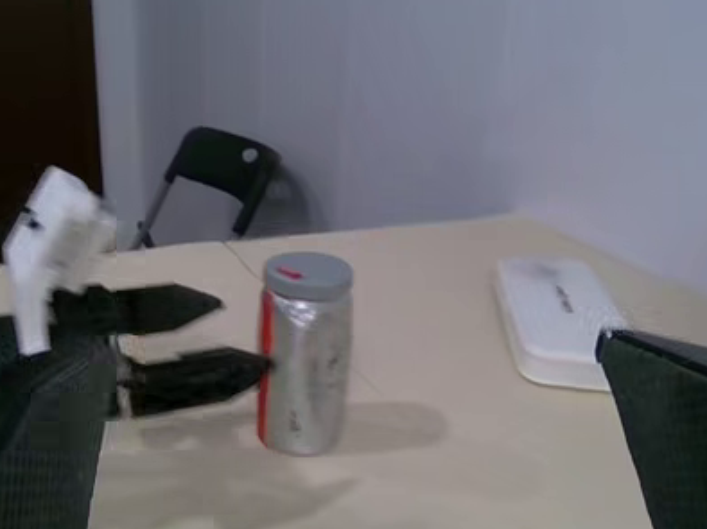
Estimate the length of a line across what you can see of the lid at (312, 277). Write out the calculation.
True span ≈ 4.8 cm
Opposite edges: (264, 277), (352, 277)
Apparent span = 352 − 264 = 88 px
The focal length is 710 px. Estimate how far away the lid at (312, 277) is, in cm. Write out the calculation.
Distance = focal length × true span / apparent span = 710 × 4.8 / 88 = 38.7 cm
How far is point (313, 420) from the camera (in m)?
0.401
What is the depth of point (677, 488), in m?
0.081
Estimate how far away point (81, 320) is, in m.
0.330
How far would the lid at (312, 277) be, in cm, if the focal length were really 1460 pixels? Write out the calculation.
Distance = focal length × true span / apparent span = 1460 × 4.8 / 88 = 79.6 cm
